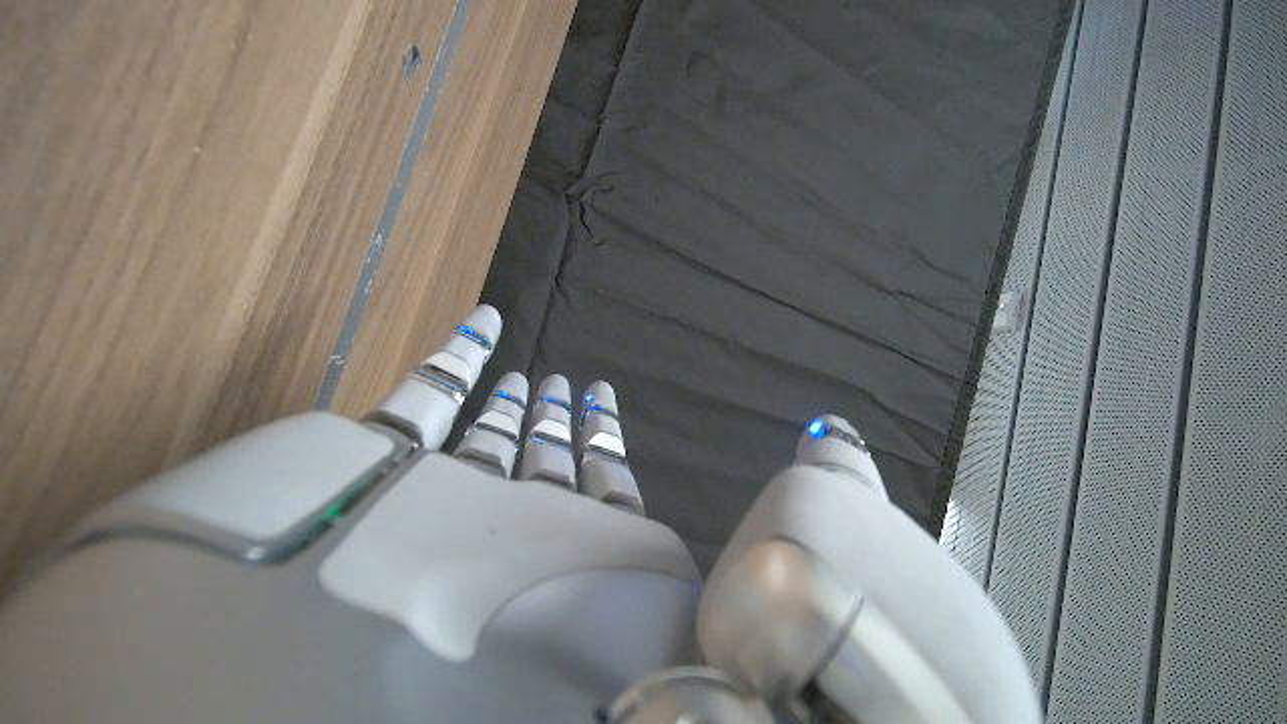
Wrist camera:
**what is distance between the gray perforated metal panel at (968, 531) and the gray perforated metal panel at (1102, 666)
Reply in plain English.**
Just about 45.0 centimeters.

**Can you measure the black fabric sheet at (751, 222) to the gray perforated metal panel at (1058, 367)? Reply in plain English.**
The distance is about 129.8 centimeters.

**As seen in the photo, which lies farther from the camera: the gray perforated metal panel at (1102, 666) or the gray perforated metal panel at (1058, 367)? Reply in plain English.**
Farther: the gray perforated metal panel at (1058, 367)

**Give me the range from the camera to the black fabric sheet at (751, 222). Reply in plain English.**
Somewhere near 72.0 centimeters.

